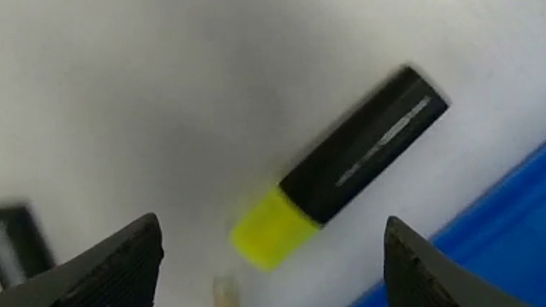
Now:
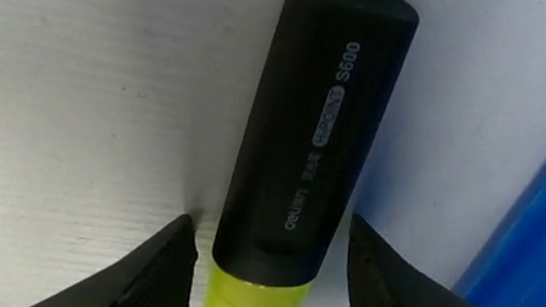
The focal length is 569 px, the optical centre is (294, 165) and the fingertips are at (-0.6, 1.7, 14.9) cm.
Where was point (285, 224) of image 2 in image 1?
[337, 182]
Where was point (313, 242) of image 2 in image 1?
[341, 200]
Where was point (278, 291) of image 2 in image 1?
[301, 225]
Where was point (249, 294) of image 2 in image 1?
[289, 216]
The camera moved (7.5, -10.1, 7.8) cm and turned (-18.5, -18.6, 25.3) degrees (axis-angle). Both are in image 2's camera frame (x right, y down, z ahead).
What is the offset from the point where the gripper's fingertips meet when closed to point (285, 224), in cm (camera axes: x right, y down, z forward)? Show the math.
In image 1: (337, 182)
Lens distortion: small
Without the rotation = (337, 182) rotated by (18.5, 18.6, -25.3) degrees = (497, -77)
Parallax in y = -77 - 224 = -301 px
Pixels from centre = -77 - 165 = -242 px
Depth = (focal length * move down - pixels from centre * move ahead) / parallax = (569 * (-10.1) - (-242) * 7.8) / (-301) = (-5746.9 - (-1887.6)) / (-301) = -3859.3 / (-301) = 12.8 cm
Right of the camera = (x - centre x) * depth / focal length = (285 - 294) * 12.8 / 569 = -0.2 cm
Down from the camera = (y - centre y) * depth / focal length = (224 - 165) * 12.8 / 569 = 1.3 cm
From the fingertips = (right, down, depth) - fingertips = (-0.2, 1.3, 12.8) - (-0.6, 1.7, 14.9) = (0.4, -0.4, -2.1) cm
Is that point where the fingertips would close? no
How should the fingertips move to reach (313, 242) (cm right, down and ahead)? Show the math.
In image 1: (341, 200)
Lens distortion: small
Without the rotation = (341, 200) rotated by (18.5, 18.6, -25.3) degrees = (509, -60)
Parallax in y = -60 - 242 = -302 px
Pixels from centre = -60 - 165 = -225 px
Depth = (focal length * move down - pixels from centre * move ahead) / parallax = (569 * (-10.1) - (-225) * 7.8) / (-302) = (-5746.9 - (-1755)) / (-302) = -3991.9 / (-302) = 13.2 cm
Right of the camera = (x - centre x) * depth / focal length = (313 - 294) * 13.2 / 569 = 0.4 cm
Down from the camera = (y - centre y) * depth / focal length = (242 - 165) * 13.2 / 569 = 1.8 cm
From the fingertips = (right, down, depth) - fingertips = (0.4, 1.8, 13.2) - (-0.6, 1.7, 14.9) = (1.0, 0.1, -1.7) cm
Is that point where the fingertips would close? maybe
